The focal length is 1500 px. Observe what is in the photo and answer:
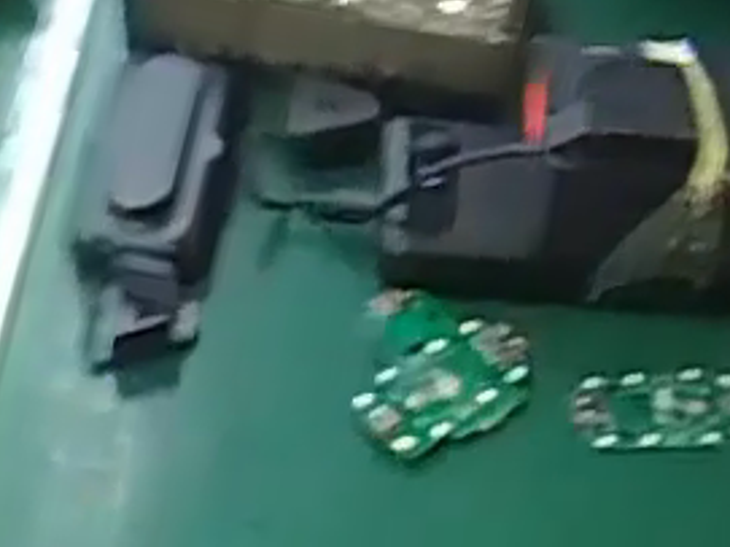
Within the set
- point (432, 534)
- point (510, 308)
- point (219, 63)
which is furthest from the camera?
point (219, 63)

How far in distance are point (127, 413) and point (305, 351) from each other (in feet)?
0.211

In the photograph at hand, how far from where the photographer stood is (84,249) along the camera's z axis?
53.4 centimetres

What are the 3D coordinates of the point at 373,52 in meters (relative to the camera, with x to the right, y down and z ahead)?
(0.003, -0.089, 0.608)

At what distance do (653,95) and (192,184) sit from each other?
0.557 ft

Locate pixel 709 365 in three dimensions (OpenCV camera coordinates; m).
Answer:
(0.126, 0.033, 0.540)

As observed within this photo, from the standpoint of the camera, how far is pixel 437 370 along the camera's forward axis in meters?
0.524

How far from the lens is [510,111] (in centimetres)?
60.8

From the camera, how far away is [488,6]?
631mm

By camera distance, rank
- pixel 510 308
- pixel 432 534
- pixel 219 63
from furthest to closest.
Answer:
1. pixel 219 63
2. pixel 510 308
3. pixel 432 534

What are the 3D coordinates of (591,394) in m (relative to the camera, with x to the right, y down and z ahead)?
(0.080, 0.043, 0.527)

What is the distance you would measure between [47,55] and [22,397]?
187 mm

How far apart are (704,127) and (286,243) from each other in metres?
0.158

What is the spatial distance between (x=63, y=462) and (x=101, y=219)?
8.7 centimetres

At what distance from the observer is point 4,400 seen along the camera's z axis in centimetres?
53.7

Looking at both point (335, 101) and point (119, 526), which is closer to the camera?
point (119, 526)

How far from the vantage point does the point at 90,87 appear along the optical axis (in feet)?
1.960

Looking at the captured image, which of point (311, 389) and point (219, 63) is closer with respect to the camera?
point (311, 389)

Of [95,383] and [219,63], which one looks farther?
[219,63]

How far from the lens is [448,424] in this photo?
0.511m

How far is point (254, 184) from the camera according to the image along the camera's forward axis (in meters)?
0.569

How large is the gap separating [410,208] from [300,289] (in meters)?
0.050

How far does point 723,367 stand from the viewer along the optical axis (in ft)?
1.767
